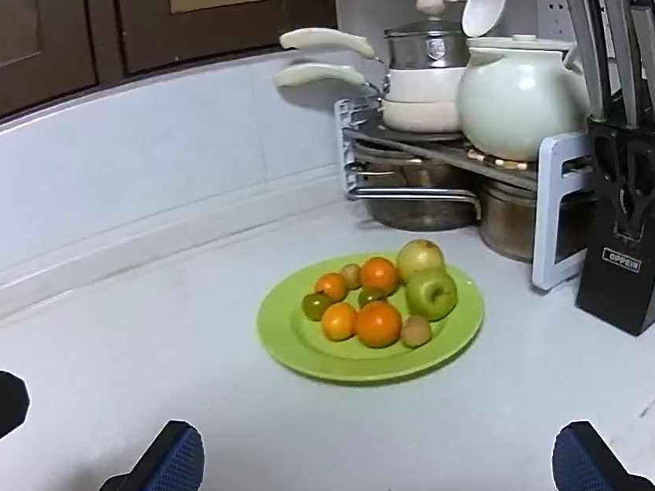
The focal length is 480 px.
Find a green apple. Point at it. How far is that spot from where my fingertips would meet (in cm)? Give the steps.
Where the fingertips would meet: at (383, 420), depth ≈ 12.9 cm
Green apple: at (430, 290), depth ≈ 44.7 cm
Ahead = object depth - fingertip depth = 44.7 - 12.9 = 31.8 cm
Right of the fingertips ≈ 4.6 cm
Down from the fingertips ≈ -3.3 cm
Straight-line distance = √(ahead² + right² + down²) = √(31.8² + 4.6² + (-3.3)²) = 32.3 cm
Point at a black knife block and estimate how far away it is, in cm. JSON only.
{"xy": [638, 276], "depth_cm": 40.4}
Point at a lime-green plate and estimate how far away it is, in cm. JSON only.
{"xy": [290, 336], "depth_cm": 45.0}
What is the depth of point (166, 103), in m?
0.59
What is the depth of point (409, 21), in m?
0.66
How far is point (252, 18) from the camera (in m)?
0.66
